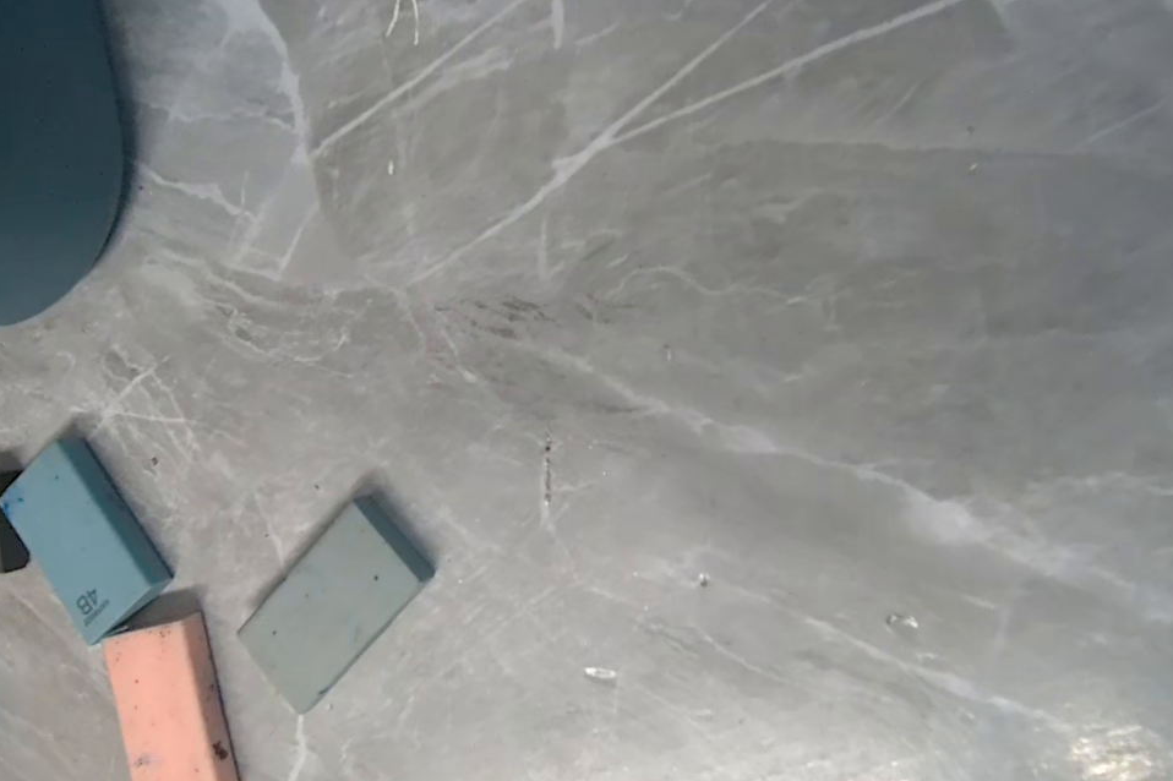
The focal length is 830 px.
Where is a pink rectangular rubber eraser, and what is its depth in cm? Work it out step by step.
Position in the image: (164, 677)
Edges: (121, 730), (221, 707)
Span in the image = √((221 - 121)² + (730 - 707)²) = 103 px
Actual span ≈ 2.7 cm
Depth = focal length × actual span / span in the image = 830 × 2.7 / 103 = 21.8 cm
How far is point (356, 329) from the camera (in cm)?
20.0
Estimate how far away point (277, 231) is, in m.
0.204
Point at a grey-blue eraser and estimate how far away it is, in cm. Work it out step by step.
Position in the image: (360, 575)
Edges: (268, 674), (401, 529)
Span in the image = √((401 - 268)² + (674 - 529)²) = 197 px
Actual span ≈ 4.7 cm
Depth = focal length × actual span / span in the image = 830 × 4.7 / 197 = 19.8 cm
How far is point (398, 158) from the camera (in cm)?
19.6
